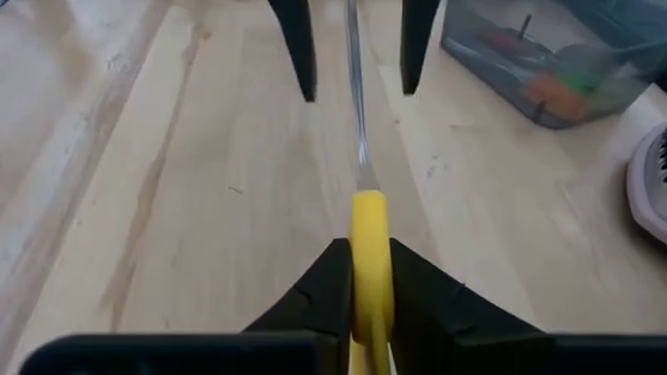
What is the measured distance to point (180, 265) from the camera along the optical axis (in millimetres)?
231

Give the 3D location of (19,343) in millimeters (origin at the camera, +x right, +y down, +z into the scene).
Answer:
(-161, 80, 194)

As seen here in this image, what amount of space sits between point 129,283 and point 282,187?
114 millimetres

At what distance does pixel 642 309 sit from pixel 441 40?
0.320 metres

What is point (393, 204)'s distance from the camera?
0.278 metres

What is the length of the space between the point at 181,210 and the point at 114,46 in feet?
0.803

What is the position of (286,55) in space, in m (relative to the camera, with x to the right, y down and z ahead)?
(-0.049, -0.139, 0.407)

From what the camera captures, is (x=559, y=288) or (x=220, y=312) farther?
(x=559, y=288)

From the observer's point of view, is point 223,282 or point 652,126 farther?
point 652,126

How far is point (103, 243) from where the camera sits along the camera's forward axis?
23.7 cm

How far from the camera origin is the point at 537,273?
0.812 ft

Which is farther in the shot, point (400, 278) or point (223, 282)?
point (223, 282)

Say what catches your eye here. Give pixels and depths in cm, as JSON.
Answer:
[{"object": "yellow-handled utensil", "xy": [368, 258], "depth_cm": 9.0}]

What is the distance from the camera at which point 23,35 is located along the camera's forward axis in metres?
0.396

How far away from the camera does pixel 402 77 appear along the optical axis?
12.9 centimetres

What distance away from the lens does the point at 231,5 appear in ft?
1.581

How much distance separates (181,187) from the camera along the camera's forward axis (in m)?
0.273

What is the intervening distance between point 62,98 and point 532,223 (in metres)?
0.393
